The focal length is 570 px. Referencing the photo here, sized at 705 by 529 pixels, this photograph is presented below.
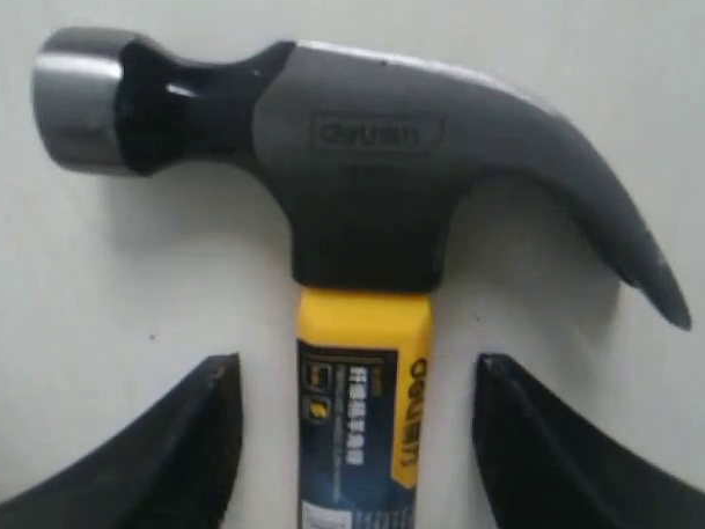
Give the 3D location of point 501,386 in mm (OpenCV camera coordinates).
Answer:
(27, 22, 102)

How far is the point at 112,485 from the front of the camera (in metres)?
0.07

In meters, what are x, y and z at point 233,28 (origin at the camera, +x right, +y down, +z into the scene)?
(-0.022, -0.044, 0.104)

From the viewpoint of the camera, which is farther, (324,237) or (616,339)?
(616,339)

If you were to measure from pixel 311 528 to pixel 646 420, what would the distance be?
7.8 cm

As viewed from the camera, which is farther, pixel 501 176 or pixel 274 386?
pixel 274 386

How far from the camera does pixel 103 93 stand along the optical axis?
85 millimetres

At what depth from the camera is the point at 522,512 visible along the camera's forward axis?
94mm

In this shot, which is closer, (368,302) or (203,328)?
(368,302)

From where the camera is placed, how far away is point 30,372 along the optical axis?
0.413 feet

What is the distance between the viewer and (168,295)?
0.12 m

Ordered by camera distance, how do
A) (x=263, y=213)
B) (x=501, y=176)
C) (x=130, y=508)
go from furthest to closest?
(x=263, y=213) > (x=501, y=176) > (x=130, y=508)

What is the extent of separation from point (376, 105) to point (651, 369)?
8.9cm

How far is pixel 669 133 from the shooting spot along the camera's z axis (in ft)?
0.36

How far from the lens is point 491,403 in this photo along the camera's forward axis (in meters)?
0.11

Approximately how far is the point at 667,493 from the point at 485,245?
5.8 centimetres

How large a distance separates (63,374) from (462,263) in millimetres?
89

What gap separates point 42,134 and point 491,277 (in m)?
0.09

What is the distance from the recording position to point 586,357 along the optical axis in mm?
126

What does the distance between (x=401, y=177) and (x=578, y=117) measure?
44mm

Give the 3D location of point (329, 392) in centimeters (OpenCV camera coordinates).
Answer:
(-0.4, 2.3, 10.5)

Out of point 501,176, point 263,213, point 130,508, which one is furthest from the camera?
point 263,213

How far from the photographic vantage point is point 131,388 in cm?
12.7
